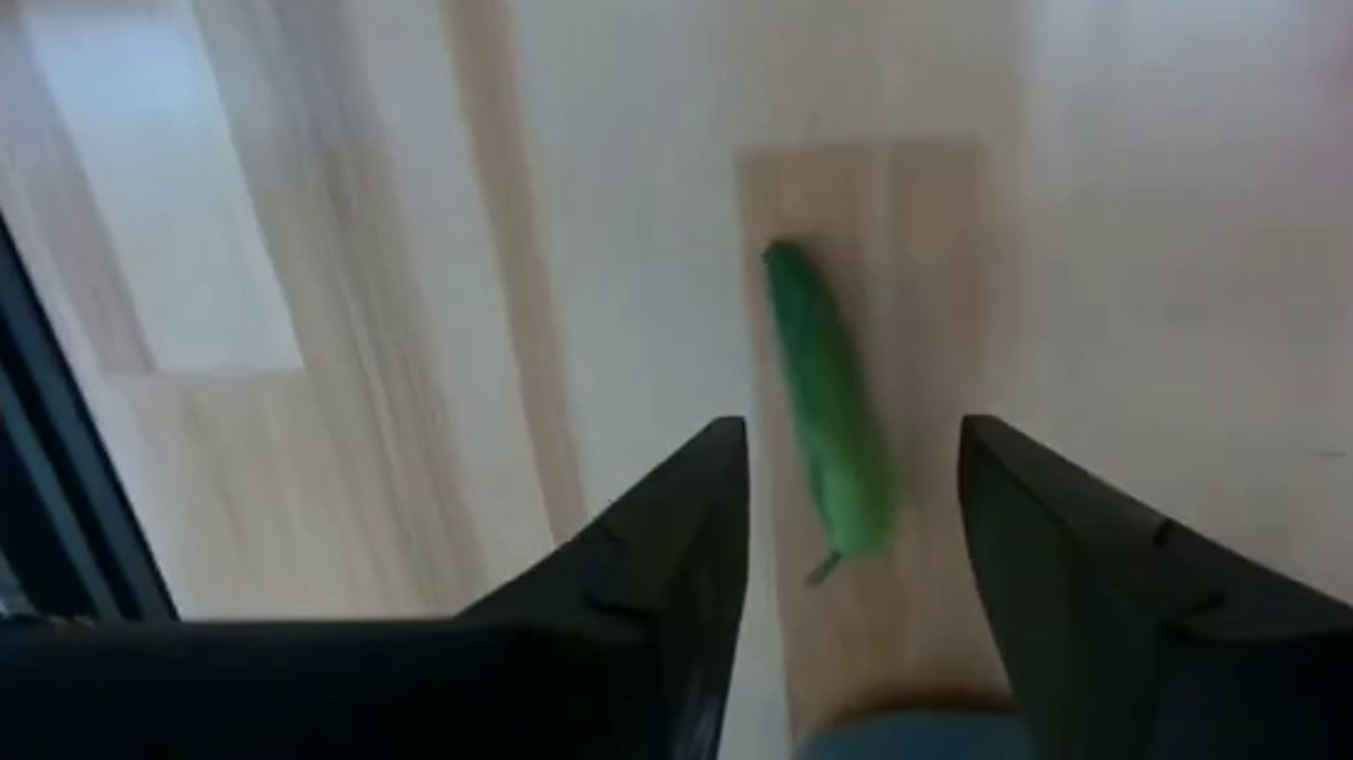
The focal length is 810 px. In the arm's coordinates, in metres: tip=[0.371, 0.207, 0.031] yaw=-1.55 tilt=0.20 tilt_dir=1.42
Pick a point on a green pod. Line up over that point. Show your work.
Green pod: pixel (850, 473)
Spot straight below the gripper: (877, 380)
Gap right in the image ≈ -0.004 m
Gap up in the image ≈ -0.015 m
Image right, in the arm's axes = (cos(yaw), sin(yaw)) = (cos(-1.55), sin(-1.55)) = (0.021, -1.000)
Image up, in the arm's axes = (-sin(yaw), cos(yaw)) = (1.000, 0.021)
Move = gap right * image right + gap up * image up = -0.004 * (0.021, -1.000) + (-0.015) * (1.000, 0.021) = (-0.015, 0.004) m
Target = tip + move = (0.371, 0.207) + (-0.015, 0.004) = (0.356, 0.211) m
Distance to move = sqrt((-0.015)^2 + 0.004^2) = 0.016 m
Lined up already (within 0.02 m)? 0.016 < 0.02, so yes
